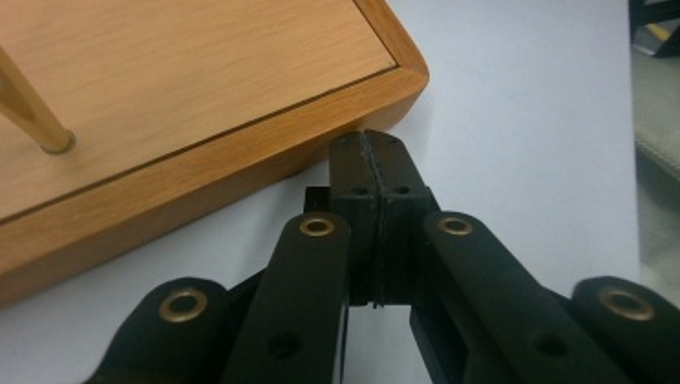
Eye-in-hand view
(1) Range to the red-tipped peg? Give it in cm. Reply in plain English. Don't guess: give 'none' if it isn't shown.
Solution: none
